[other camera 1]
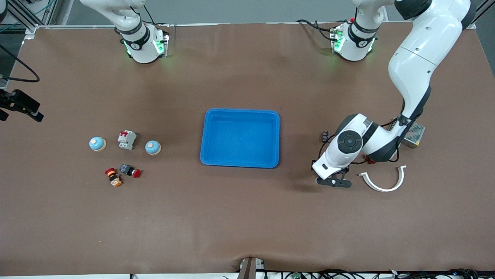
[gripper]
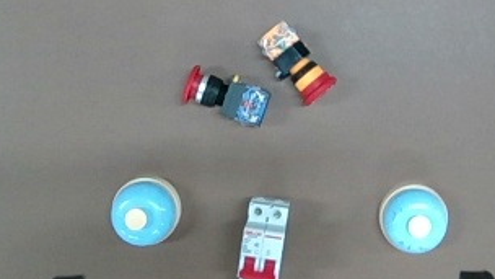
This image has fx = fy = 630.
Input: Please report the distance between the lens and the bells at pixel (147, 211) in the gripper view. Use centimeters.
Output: I'd say 56.4 cm.
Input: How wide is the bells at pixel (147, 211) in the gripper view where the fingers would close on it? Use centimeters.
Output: I'd put it at 6.2 cm.
